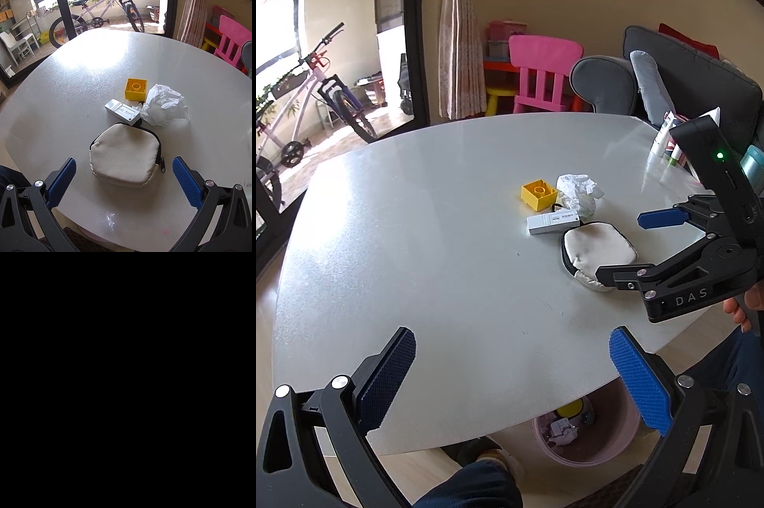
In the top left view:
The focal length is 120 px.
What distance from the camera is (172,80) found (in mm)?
212

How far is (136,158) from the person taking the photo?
0.438 ft

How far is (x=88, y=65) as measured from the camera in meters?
0.250

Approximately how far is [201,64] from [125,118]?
0.278 meters

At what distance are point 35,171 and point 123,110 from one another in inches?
6.75

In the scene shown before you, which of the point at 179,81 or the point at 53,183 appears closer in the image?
the point at 53,183

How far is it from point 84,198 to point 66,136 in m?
0.096

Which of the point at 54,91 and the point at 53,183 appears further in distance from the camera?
the point at 54,91

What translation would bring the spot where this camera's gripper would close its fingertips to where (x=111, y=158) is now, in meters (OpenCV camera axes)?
(-0.016, 0.002, 0.005)

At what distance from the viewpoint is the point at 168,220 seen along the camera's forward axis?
108mm

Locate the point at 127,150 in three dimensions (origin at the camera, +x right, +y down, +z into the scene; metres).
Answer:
(0.002, 0.029, 0.139)

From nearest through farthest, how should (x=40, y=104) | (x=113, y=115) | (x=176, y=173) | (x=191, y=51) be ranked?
(x=176, y=173), (x=113, y=115), (x=40, y=104), (x=191, y=51)

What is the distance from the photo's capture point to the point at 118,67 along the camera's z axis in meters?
0.237

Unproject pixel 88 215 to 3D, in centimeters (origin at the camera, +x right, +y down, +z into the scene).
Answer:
(-4.8, 11.5, 11.5)

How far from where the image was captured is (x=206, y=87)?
0.666 ft

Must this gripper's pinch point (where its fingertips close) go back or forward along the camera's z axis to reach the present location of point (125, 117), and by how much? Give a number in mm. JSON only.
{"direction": "forward", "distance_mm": 22}

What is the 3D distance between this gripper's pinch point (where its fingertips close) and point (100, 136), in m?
0.042

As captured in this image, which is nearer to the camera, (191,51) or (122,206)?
(122,206)

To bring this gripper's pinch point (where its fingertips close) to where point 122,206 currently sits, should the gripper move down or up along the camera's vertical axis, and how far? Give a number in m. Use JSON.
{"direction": "down", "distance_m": 0.062}

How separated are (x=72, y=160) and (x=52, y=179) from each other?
0.030m

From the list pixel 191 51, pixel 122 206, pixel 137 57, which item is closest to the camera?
pixel 122 206

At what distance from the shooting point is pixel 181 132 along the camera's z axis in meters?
0.161

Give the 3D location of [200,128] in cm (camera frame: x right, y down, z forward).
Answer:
(11.8, 0.4, 16.2)

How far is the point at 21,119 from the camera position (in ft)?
0.625

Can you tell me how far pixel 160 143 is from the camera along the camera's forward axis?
0.144 meters

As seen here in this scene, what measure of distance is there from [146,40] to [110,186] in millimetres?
397

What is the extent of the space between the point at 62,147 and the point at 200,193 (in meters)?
0.176
